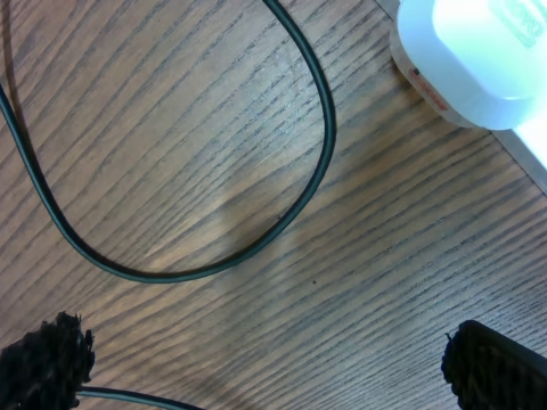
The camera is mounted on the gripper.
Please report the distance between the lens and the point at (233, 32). 16.1 cm
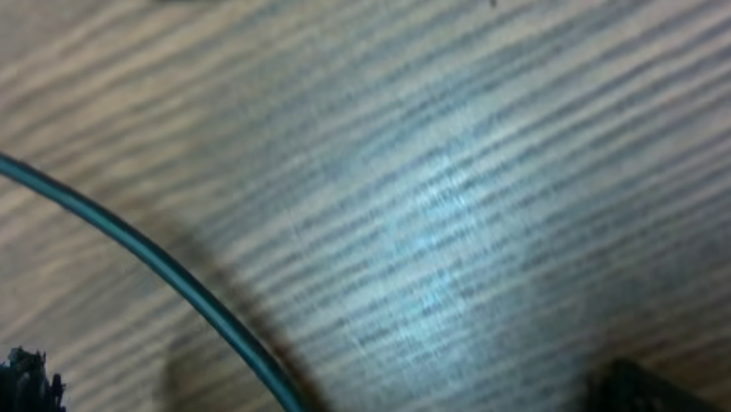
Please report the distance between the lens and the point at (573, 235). 10.8 cm
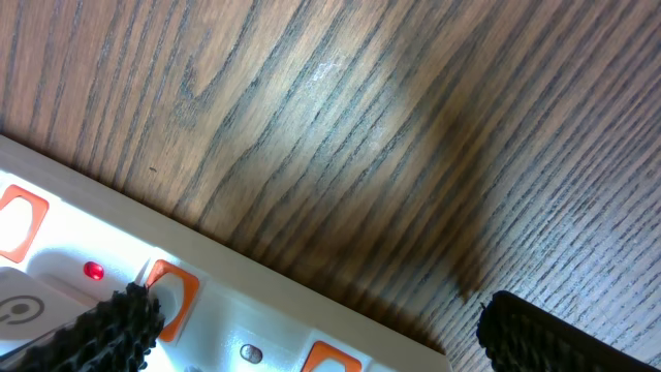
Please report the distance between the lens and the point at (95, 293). 10.0 cm
